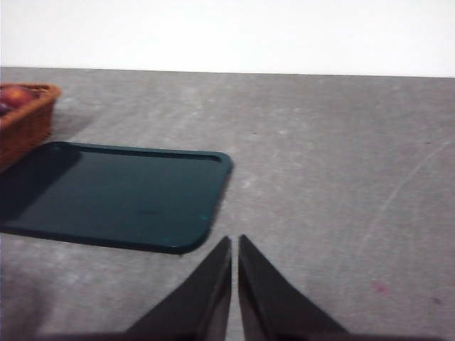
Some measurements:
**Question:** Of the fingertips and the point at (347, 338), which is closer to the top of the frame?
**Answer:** the fingertips

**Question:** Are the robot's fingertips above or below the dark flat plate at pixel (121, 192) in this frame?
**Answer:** below

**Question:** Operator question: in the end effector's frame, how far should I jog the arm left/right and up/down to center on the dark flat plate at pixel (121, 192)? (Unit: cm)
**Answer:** left 12.0 cm; down 7.6 cm

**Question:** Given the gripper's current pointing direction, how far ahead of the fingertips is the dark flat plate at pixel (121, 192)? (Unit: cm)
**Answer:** about 20.9 cm

